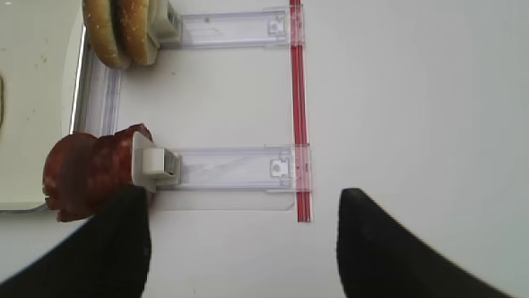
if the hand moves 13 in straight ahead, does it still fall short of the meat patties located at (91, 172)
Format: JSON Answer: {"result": false}
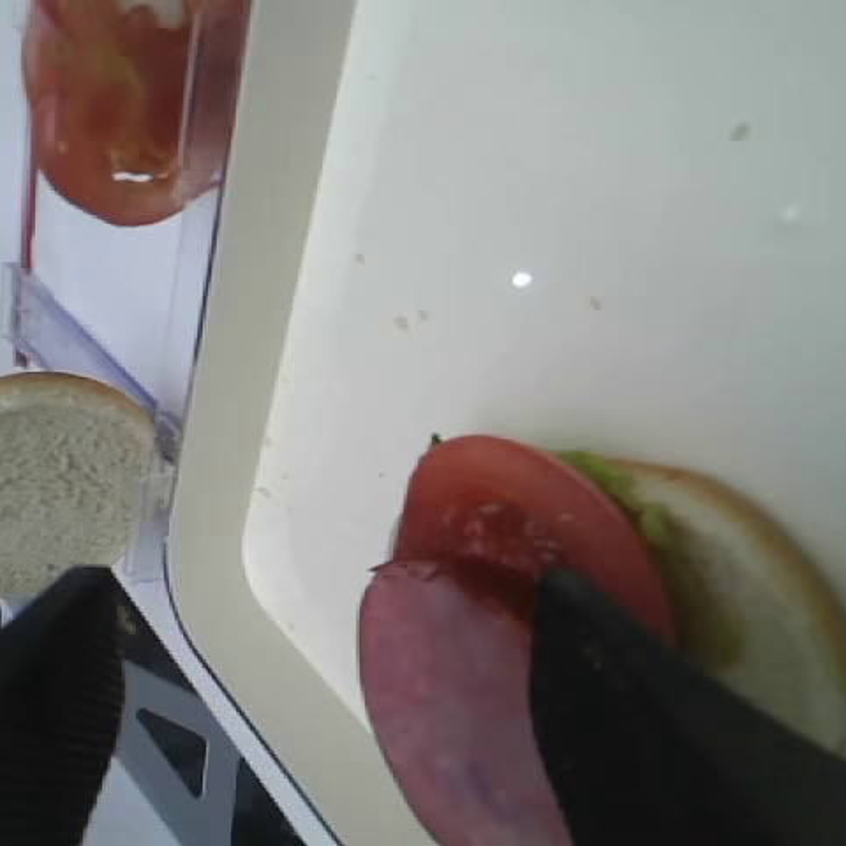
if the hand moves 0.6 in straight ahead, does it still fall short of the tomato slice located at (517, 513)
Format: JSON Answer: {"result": true}
